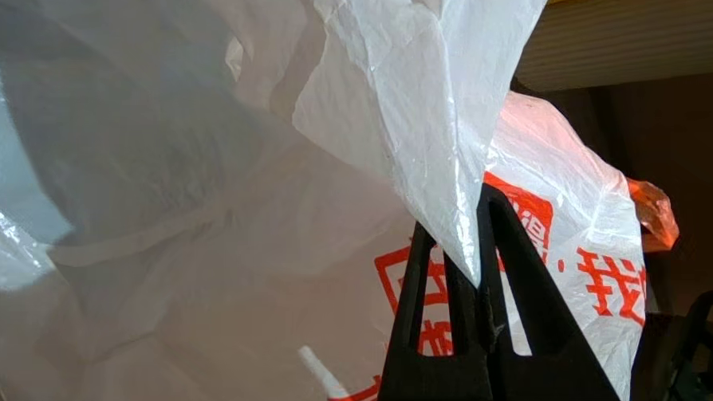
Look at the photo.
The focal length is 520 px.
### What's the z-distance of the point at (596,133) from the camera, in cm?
Approximately 108.5 cm.

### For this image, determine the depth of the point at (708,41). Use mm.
Approximately 549 mm.

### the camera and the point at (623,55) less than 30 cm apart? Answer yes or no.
No.

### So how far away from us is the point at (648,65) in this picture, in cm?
Approximately 61.9 cm.

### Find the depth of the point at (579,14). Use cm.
Approximately 64.5 cm.

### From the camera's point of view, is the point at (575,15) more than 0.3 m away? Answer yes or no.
Yes.

